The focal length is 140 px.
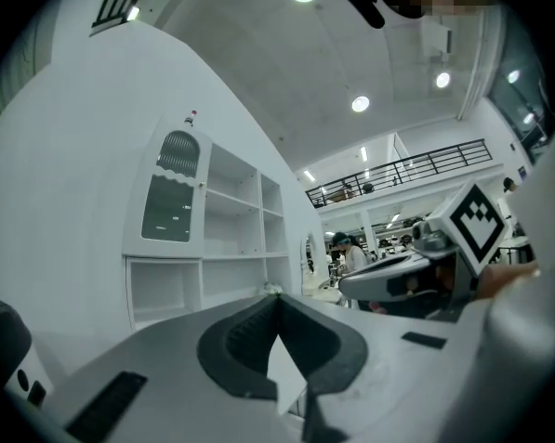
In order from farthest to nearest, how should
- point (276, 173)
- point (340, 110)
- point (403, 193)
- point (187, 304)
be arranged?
point (340, 110)
point (403, 193)
point (276, 173)
point (187, 304)

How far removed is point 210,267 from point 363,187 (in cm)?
524.5

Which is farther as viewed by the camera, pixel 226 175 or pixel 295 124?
pixel 295 124

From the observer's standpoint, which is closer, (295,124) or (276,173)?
(276,173)

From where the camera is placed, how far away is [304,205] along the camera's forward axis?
242.8 cm

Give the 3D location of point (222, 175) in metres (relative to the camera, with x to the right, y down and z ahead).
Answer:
(-0.426, -0.357, 1.025)

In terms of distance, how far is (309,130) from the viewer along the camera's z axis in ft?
15.717

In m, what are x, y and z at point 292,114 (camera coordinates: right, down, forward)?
(0.543, -3.849, 4.342)

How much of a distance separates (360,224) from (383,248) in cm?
128.9

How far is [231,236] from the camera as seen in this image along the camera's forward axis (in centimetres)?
98.7

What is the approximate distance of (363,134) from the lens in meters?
4.511

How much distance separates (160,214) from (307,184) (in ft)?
21.350

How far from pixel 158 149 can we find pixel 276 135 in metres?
5.558

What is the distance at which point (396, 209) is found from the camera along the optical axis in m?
4.062

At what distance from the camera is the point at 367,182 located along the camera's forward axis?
4400mm

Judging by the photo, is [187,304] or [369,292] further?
[187,304]

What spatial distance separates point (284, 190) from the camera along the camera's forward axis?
6.367 ft

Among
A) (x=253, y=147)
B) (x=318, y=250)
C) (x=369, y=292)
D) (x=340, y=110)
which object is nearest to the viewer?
(x=369, y=292)

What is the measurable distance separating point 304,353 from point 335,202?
501.1 centimetres

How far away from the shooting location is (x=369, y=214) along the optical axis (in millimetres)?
4313

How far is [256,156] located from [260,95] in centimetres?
407.3

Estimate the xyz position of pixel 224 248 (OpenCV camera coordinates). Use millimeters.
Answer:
(-361, 184, 911)

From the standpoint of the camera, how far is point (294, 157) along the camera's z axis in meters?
5.662
